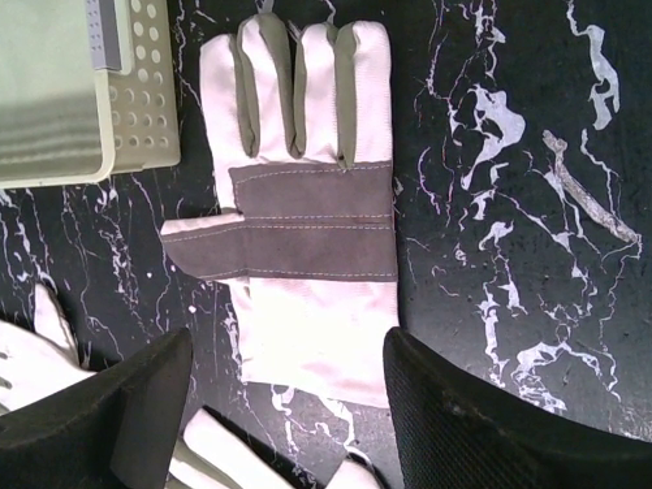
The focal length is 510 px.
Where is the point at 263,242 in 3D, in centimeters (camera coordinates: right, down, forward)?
(-4.3, -0.1, 35.0)

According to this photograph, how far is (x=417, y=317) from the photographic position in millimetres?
333

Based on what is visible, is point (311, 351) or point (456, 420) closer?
point (456, 420)

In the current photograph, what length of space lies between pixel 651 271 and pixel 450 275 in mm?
104

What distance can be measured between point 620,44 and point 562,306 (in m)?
0.14

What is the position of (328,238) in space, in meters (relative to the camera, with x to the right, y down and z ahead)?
(0.001, -0.004, 0.336)

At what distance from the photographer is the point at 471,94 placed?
0.30m

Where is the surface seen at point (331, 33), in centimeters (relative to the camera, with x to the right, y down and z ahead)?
(0.3, -12.6, 31.1)

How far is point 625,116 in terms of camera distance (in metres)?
0.27

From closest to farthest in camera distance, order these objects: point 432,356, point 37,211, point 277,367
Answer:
point 432,356, point 277,367, point 37,211

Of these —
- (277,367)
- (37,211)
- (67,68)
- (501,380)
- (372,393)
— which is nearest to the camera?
(501,380)

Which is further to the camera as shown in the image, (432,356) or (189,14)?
(189,14)

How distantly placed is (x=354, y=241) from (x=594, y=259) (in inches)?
5.35

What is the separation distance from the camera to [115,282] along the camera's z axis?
43.3 cm

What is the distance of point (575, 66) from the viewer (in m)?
0.28

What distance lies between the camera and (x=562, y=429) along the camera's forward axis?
0.251 feet

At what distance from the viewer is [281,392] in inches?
15.08

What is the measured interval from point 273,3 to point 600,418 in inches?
12.81

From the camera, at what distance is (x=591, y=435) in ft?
0.24

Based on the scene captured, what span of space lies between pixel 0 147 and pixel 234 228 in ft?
0.88

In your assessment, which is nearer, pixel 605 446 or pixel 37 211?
pixel 605 446

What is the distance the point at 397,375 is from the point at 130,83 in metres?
0.28

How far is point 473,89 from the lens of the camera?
300 millimetres
